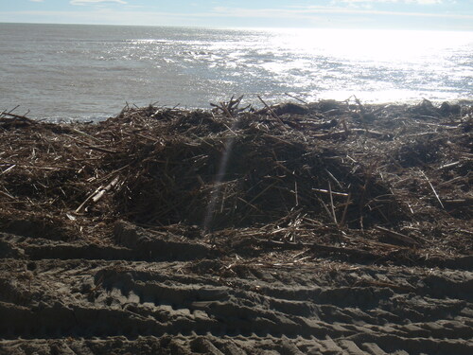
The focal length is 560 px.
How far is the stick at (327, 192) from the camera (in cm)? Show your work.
Edges: (311, 189), (348, 195)
Physical span ≈ 36.5 cm
Apparent span = √((348 - 311)² + (195 - 189)²) = 37 px
Depth = focal length · physical span / apparent span = 560 · 36.5 / 37 = 552.4 cm
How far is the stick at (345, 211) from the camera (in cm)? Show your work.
Edges: (350, 193), (340, 226)
Physical span ≈ 32.7 cm
Apparent span = √((350 - 340)² + (226 - 193)²) = 34 px
Depth = focal length · physical span / apparent span = 560 · 32.7 / 34 = 538.6 cm
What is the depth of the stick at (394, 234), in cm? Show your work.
Edges: (374, 227), (418, 244)
Physical span ≈ 40.7 cm
Apparent span = √((418 - 374)² + (244 - 227)²) = 47 px
Depth = focal length · physical span / apparent span = 560 · 40.7 / 47 = 484.9 cm
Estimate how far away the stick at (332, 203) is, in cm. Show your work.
Edges: (328, 181), (335, 224)
Physical span ≈ 41.2 cm
Apparent span = √((335 - 328)² + (224 - 181)²) = 44 px
Depth = focal length · physical span / apparent span = 560 · 41.2 / 44 = 524.4 cm
